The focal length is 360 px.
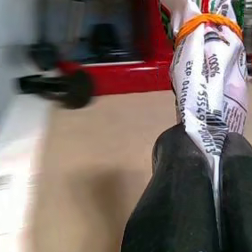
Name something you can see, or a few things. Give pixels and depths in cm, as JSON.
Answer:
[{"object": "long white printed package", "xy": [203, 30], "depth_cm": 11.9}]

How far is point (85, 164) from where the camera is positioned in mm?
334

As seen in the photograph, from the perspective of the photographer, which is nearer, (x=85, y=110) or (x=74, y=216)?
(x=74, y=216)

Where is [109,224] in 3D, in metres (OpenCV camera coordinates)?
(-0.011, 0.067, 0.255)

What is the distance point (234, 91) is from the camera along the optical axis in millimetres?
108

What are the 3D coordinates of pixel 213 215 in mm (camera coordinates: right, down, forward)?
(15, 16, 63)

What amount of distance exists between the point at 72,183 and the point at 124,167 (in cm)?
4.7

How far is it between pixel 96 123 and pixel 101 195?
0.148 metres

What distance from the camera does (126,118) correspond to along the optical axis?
16.95 inches

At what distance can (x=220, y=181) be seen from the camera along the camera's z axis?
0.072 m

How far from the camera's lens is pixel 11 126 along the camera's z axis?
435mm

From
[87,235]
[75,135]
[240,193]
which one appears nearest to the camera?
[240,193]

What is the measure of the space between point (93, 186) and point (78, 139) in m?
0.096

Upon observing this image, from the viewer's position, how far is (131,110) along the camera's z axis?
0.453 metres

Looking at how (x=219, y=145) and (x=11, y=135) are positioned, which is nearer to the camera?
(x=219, y=145)

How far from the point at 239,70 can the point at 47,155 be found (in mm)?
268

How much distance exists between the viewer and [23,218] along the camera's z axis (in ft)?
0.878

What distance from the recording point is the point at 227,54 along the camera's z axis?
113 mm
